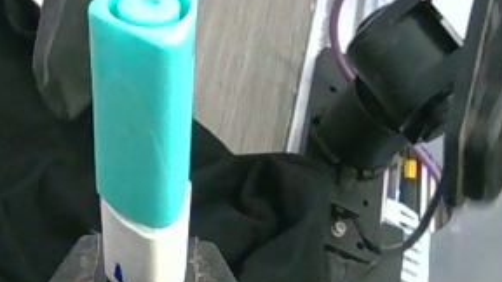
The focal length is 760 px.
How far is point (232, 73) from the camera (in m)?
0.599
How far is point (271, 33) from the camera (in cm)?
64.2
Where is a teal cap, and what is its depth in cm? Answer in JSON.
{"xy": [142, 13], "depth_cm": 8.0}
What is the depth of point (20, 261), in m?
0.426
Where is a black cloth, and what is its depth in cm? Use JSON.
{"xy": [13, 155], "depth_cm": 46.9}
